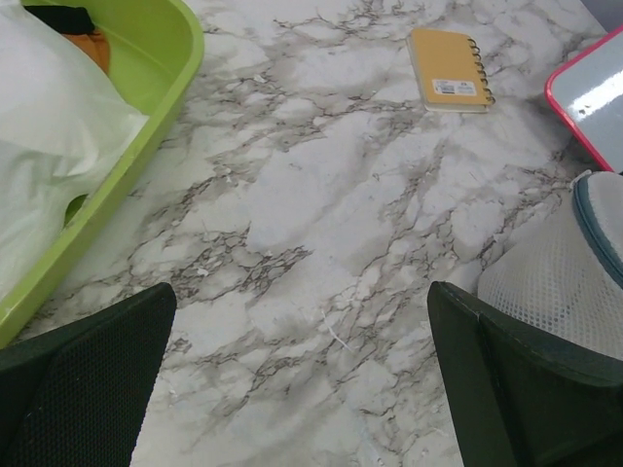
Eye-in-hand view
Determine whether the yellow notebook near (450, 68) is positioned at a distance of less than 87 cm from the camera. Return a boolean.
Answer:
true
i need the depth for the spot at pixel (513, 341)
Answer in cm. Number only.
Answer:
8.8
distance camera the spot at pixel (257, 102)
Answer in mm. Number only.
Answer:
410
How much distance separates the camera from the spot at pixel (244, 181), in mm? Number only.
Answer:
375
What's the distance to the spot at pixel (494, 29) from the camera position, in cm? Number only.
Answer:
53.3
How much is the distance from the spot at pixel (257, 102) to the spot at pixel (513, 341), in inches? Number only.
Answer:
14.4
